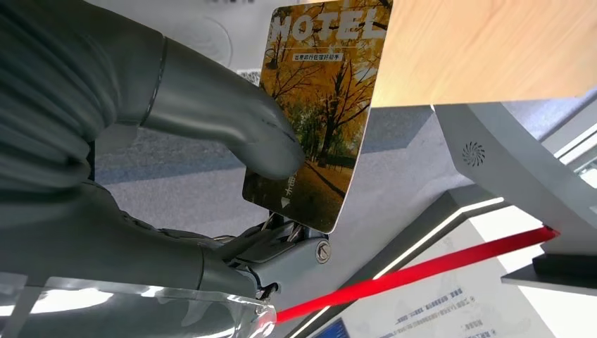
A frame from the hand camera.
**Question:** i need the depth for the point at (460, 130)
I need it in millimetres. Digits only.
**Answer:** 1194

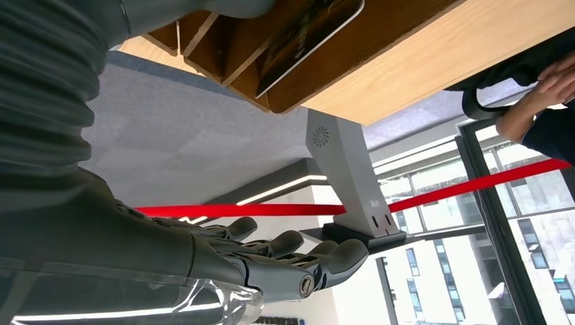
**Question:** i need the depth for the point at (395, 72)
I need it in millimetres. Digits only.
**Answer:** 438

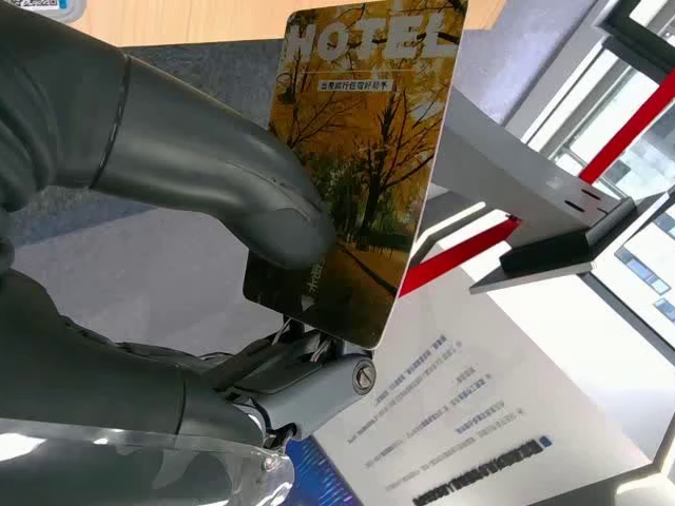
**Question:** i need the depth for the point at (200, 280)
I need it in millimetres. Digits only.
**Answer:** 2286

